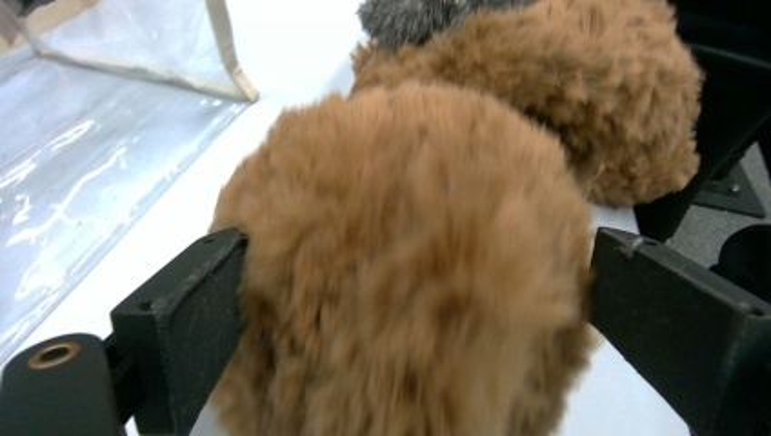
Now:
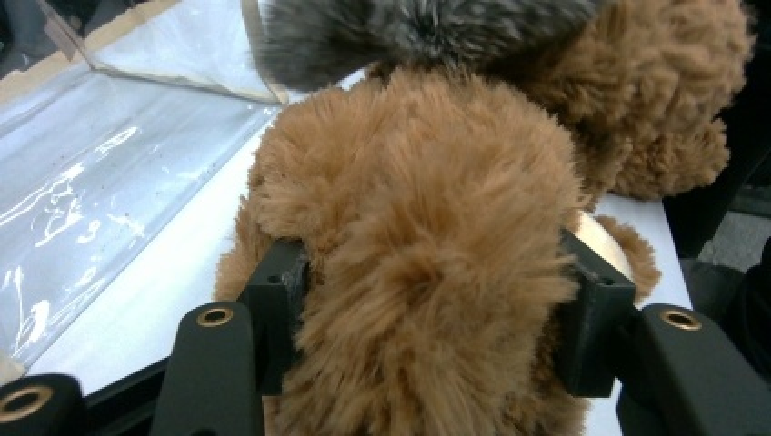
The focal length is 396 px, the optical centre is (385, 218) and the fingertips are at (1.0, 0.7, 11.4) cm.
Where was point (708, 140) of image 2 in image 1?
[678, 145]
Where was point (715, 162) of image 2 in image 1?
[685, 167]
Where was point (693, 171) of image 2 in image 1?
[664, 175]
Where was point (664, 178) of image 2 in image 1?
[637, 183]
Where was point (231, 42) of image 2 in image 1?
[195, 33]
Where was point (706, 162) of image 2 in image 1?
[676, 166]
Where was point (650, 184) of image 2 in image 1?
[623, 189]
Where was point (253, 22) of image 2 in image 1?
[218, 15]
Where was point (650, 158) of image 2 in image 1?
[622, 162]
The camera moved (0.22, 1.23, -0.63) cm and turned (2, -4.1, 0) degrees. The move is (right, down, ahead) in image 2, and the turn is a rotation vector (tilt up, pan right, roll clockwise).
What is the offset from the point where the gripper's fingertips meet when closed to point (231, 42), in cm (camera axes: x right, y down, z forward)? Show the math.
Match in image 1: (195, 33)
Lens distortion: small
With the camera's turn undone = (195, 33) rotated by (-2, 4.1, 0) degrees = (231, 55)
Parallax in y = 55 - 42 = 13 px
Pixels from centre = 55 - 218 = -163 px
Depth = (focal length * move down - pixels from centre * move ahead) / parallax = (396 * 1.23 - (-163) * (-0.63)) / 13 = (487.08 - 102.69) / 13 = 384.39 / 13 = 29.6 cm
Right of the camera: about -11.6 cm
Down from the camera: about -13.2 cm
From the fingertips = (right, down, depth) - fingertips = (-11.6, -13.2, 29.6) - (1.0, 0.7, 11.4) = (-12.6, -13.9, 18.2) cm
Would closing now pinch that exact spot? no
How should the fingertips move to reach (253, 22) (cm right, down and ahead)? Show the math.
Match in image 1: (218, 15)
Lens distortion: small
With the camera's turn undone = (218, 15) rotated by (-2, 4.1, 0) degrees = (253, 37)
Parallax in y = 37 - 22 = 15 px
Pixels from centre = 37 - 218 = -181 px
Depth = (focal length * move down - pixels from centre * move ahead) / parallax = (396 * 1.23 - (-181) * (-0.63)) / 15 = (487.08 - 114.03) / 15 = 373.05 / 15 = 24.9 cm
Right of the camera = (x - centre x) * depth / focal length = (253 - 385) * 24.9 / 396 = -8.3 cm
Down from the camera = (y - centre y) * depth / focal length = (22 - 218) * 24.9 / 396 = -12.3 cm
From the fingertips = (right, down, depth) - fingertips = (-8.3, -12.3, 24.9) - (1.0, 0.7, 11.4) = (-9.3, -13.0, 13.5) cm
Would closing now pinch that exact spot? no
